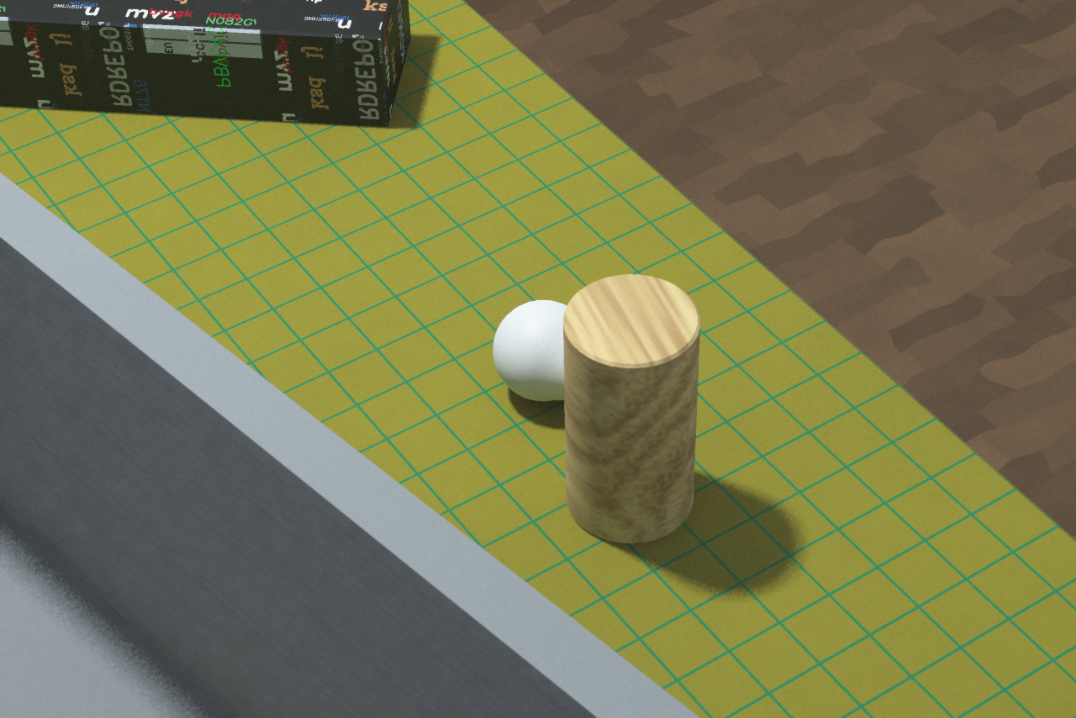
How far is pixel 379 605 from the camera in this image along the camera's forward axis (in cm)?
44.9

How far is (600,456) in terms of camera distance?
0.570 meters

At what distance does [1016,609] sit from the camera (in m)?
0.573

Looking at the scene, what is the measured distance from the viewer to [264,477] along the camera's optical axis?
1.507 ft

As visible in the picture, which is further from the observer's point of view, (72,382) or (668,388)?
(668,388)

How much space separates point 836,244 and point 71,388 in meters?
1.464

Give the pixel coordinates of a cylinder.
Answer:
(630, 406)

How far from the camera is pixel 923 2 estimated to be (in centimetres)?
218.0

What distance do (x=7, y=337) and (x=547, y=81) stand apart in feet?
0.836

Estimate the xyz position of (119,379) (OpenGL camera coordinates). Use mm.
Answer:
(-90, -4, -491)

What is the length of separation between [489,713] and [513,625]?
0.027 m

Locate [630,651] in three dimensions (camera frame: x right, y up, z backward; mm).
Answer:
(23, -73, -566)

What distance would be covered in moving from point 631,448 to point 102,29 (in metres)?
0.244

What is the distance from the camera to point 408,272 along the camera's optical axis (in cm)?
66.9

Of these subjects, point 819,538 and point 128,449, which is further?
point 819,538

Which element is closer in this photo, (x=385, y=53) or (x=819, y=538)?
(x=819, y=538)

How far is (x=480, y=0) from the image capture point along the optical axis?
219.8 centimetres

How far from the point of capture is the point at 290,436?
1.491ft
